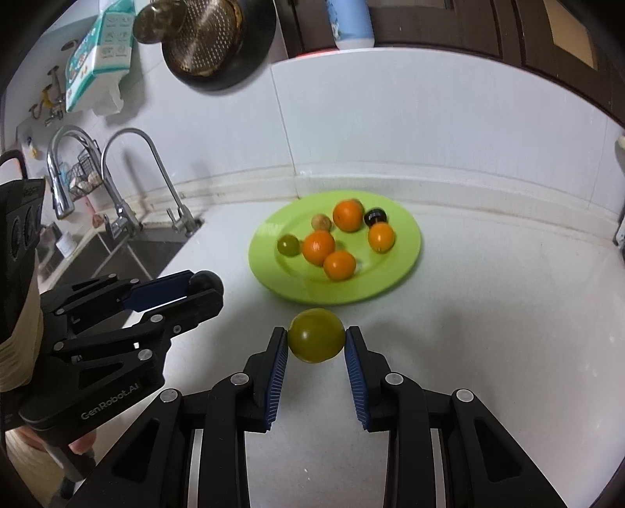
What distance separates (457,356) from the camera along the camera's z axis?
17.8cm

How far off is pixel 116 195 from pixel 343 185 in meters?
0.578

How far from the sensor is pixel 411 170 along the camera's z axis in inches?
12.93

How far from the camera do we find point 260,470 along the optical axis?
0.138m

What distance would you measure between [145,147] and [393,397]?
667mm

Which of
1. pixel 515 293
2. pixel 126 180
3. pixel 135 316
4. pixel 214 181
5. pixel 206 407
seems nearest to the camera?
pixel 206 407

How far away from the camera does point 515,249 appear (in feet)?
0.811

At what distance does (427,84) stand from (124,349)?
39.7 cm

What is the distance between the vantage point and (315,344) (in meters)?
0.110

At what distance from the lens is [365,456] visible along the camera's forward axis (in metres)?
0.138

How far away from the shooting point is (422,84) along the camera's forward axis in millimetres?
229

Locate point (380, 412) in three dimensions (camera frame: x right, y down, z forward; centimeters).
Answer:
(2.0, 4.5, 6.4)

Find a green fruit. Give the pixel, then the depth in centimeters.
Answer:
(316, 335), 11.0 centimeters

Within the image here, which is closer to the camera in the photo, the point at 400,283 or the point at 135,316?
the point at 400,283

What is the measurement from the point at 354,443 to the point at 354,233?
0.810 feet

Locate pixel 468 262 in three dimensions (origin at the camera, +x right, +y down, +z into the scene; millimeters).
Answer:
(185, -7, 250)

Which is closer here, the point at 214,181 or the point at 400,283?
the point at 400,283

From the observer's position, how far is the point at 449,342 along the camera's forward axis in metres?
0.190
